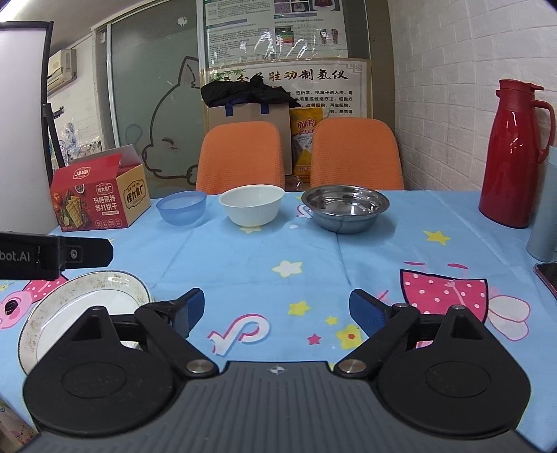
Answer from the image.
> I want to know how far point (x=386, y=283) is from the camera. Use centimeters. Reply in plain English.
The range from the camera to point (x=386, y=283) is 28.6 centimeters.
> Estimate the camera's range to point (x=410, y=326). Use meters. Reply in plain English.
From the viewpoint of this photo, point (x=410, y=326) is 0.074 meters away.
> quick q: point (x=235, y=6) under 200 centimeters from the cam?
yep
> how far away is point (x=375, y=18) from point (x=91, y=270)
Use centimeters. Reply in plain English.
The estimated distance from point (x=375, y=18) to point (x=91, y=270) is 164.8 centimeters.
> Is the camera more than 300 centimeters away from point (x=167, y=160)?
nope
